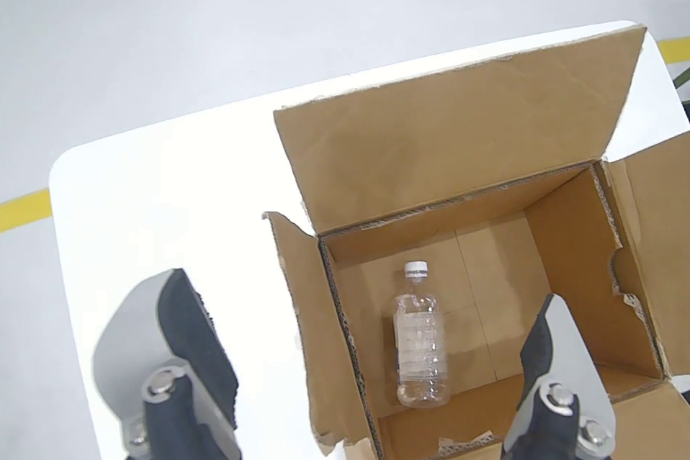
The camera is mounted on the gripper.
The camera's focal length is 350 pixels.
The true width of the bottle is 62 millimeters.
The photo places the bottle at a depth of 431 millimeters.
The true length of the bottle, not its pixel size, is 185 millimeters.
